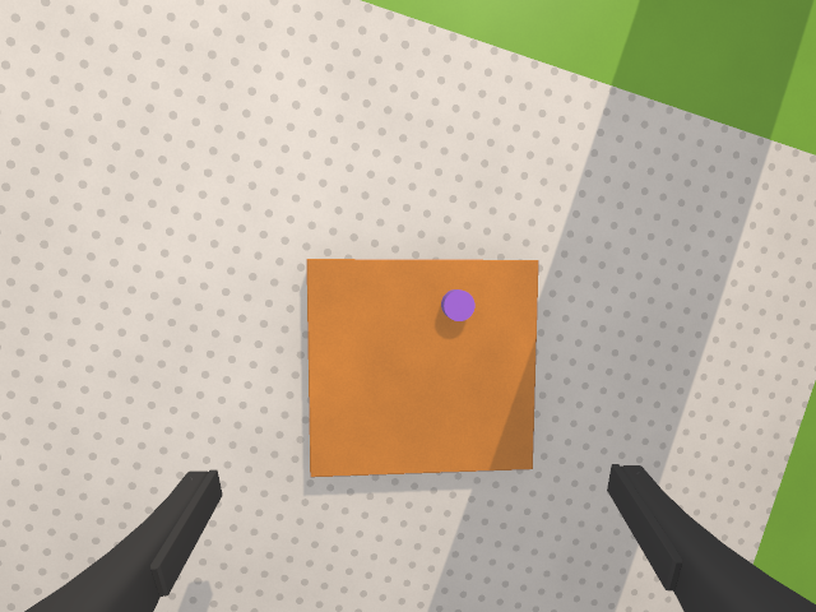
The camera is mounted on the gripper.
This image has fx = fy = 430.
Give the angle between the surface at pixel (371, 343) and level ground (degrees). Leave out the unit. 0
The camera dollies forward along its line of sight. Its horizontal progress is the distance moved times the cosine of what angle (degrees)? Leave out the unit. 83
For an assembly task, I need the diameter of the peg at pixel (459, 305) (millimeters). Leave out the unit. 12
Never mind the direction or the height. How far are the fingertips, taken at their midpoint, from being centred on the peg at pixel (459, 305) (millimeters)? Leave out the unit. 48
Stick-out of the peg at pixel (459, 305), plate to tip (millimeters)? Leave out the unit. 7
